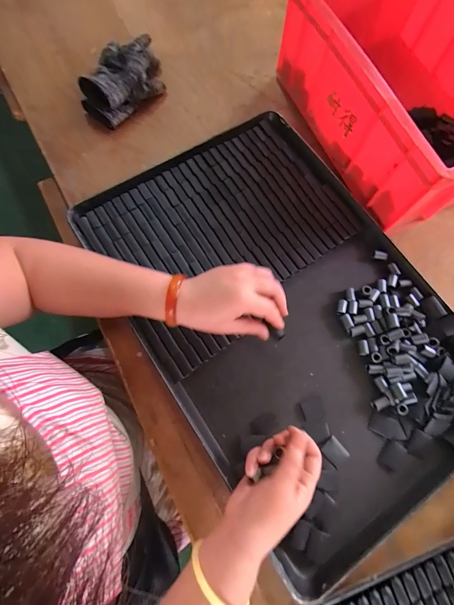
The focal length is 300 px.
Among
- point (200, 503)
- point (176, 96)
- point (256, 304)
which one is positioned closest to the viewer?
point (256, 304)

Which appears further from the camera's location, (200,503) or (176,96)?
(176,96)

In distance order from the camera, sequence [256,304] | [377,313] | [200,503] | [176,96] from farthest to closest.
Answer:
[176,96], [377,313], [200,503], [256,304]

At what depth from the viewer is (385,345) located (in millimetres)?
411

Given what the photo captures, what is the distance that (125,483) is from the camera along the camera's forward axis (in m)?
0.354

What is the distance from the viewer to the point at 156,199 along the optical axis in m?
0.468

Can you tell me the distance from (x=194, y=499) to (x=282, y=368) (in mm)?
204

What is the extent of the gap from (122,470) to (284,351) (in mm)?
255

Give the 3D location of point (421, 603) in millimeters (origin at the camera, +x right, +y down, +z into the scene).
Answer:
(223, 346, 328)

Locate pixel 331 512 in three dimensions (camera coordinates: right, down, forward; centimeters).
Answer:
(13.0, 26.2, 36.0)

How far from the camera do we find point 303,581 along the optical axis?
0.333 m

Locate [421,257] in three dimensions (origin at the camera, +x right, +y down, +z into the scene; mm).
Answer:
(315, -72, 477)

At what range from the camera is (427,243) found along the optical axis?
48.3 centimetres

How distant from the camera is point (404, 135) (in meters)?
0.374

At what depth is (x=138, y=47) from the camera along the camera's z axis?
529mm

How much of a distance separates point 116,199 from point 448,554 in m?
0.644

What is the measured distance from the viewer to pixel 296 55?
0.511 m

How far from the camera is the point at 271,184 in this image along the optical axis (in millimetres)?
478

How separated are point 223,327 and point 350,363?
20.4cm

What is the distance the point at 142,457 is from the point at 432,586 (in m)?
0.402

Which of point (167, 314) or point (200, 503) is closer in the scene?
point (167, 314)

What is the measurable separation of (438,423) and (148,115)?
66.2cm

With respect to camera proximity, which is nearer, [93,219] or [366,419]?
[366,419]
